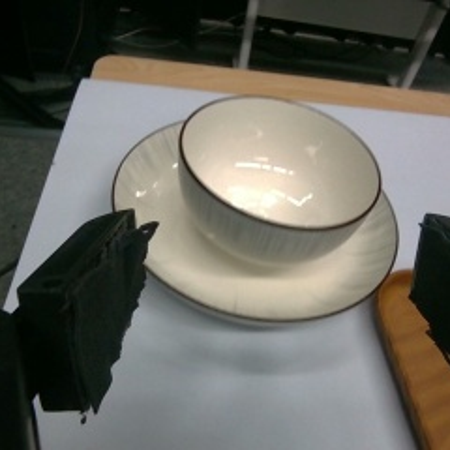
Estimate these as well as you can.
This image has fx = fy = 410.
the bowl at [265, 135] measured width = 11 centimetres
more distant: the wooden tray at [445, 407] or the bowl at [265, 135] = the bowl
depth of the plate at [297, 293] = 24 centimetres
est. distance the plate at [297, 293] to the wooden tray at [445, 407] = 10 centimetres
